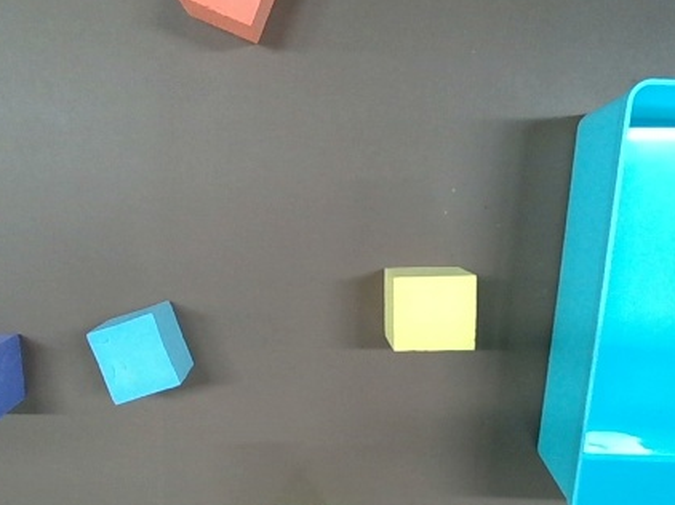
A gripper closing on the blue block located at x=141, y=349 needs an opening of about 7.2 cm.
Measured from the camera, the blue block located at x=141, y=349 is 49.4 cm away.
